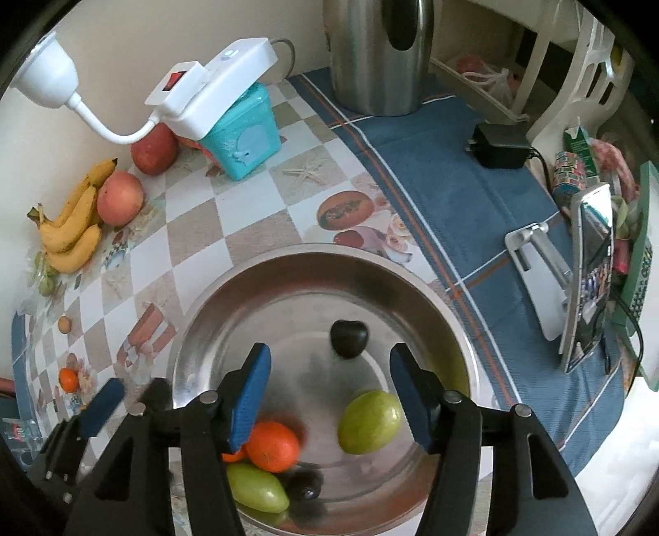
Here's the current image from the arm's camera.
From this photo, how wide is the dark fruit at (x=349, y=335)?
1.1 in.

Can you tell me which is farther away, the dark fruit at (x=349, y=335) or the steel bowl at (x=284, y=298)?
The steel bowl.

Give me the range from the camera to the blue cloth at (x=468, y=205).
8.4 in.

